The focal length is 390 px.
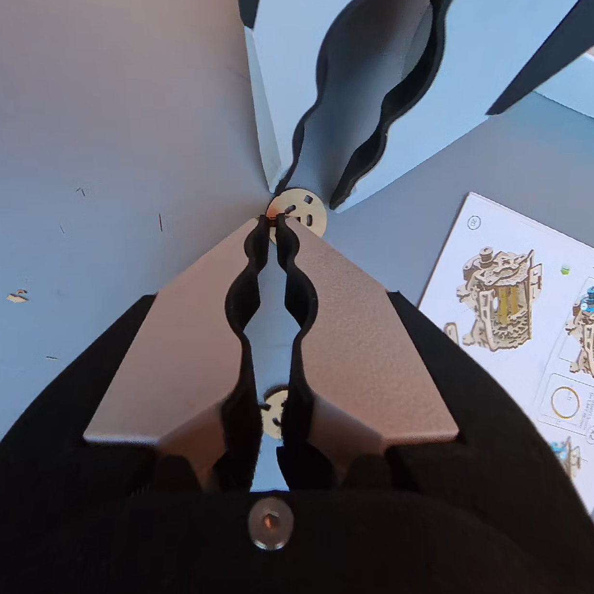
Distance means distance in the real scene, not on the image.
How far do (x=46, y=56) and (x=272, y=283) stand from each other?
117mm

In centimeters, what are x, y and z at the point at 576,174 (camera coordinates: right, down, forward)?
(12.9, -5.9, 18.3)

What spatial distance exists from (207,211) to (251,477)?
0.12 meters

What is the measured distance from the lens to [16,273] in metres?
0.14

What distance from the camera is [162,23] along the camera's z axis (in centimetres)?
12.7

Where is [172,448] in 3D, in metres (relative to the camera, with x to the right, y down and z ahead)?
(-0.021, 0.024, 0.066)

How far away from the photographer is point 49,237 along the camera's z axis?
0.458ft

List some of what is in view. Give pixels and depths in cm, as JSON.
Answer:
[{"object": "tabletop", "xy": [16, 92], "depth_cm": 12.3}, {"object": "booklet", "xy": [554, 332], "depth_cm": 20.5}]

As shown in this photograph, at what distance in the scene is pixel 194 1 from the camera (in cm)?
12.7

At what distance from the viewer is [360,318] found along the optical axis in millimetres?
91

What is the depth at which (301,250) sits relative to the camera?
0.11 metres

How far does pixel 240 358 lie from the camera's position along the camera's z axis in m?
0.08

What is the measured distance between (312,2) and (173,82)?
0.07m

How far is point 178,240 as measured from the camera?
151mm
